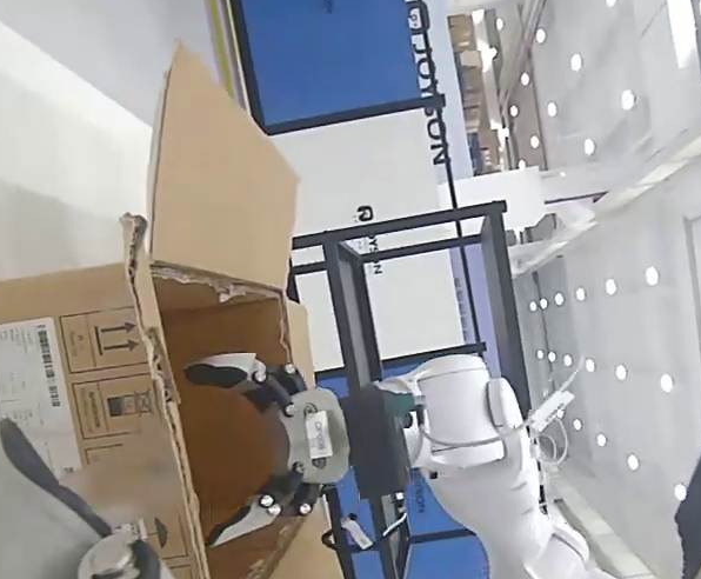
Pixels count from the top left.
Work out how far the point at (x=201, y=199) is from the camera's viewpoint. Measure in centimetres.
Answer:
About 38.7 cm
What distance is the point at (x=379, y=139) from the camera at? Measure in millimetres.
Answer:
About 3346 mm
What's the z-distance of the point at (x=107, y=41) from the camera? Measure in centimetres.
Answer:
About 221.1 cm
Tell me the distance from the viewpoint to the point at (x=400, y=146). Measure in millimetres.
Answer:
About 3316 mm
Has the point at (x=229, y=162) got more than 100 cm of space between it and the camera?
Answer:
No
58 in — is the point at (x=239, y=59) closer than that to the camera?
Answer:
No
